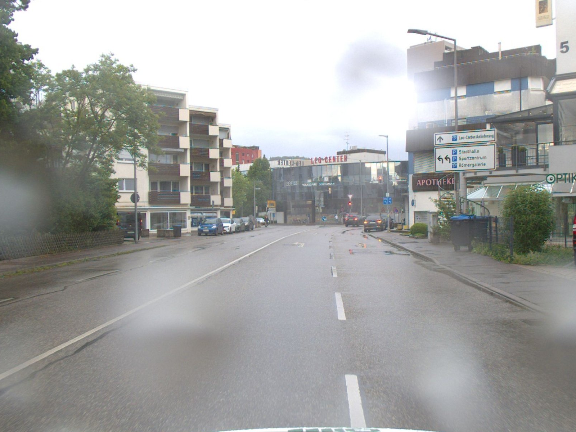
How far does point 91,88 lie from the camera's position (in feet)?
91.7

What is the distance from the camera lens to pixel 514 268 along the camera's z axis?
52.1 ft

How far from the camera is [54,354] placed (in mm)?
6515

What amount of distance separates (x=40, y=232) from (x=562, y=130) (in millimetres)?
23973

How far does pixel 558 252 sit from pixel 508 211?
2.28 meters

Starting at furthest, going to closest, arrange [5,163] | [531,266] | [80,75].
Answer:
[80,75]
[5,163]
[531,266]

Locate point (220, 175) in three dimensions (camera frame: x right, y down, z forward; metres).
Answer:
(-8.48, -4.80, 73.47)

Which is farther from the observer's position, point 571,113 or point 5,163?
point 571,113

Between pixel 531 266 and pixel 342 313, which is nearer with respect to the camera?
pixel 342 313

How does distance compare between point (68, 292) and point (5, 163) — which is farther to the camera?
point (5, 163)

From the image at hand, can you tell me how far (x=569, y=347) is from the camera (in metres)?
6.79

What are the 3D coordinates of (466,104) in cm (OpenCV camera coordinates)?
(1684, -999, 5443)

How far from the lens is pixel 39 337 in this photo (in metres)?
7.61

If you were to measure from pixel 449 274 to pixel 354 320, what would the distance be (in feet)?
24.2

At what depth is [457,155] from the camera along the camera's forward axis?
23117 mm

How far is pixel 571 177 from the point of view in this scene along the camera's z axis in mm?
25087

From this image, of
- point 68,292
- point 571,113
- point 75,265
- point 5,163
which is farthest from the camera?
point 571,113

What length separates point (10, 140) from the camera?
22.6 metres

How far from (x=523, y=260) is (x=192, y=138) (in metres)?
60.5

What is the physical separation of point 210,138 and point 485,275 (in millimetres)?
63099

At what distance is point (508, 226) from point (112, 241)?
21328 mm

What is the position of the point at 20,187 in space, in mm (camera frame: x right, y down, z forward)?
(-10773, -1092, 23715)

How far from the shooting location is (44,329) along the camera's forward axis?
27.1 ft
